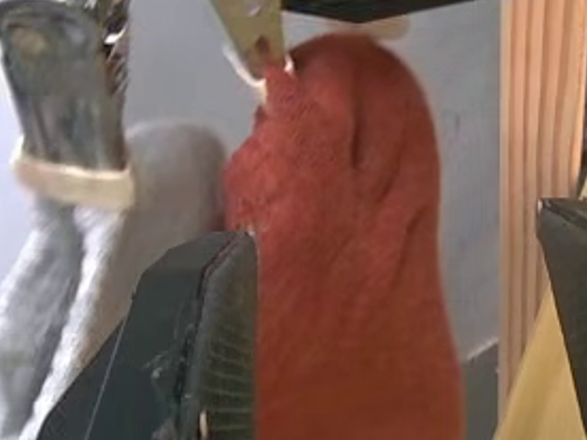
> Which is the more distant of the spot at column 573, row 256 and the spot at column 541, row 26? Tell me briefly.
Farther: the spot at column 541, row 26
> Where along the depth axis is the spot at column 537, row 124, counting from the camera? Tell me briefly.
Depth: 42.2 centimetres.
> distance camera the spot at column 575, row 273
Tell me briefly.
The depth is 9.2 centimetres.
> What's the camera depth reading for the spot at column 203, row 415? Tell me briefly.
Looks like 7.2 centimetres.
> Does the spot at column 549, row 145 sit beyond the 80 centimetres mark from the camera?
no
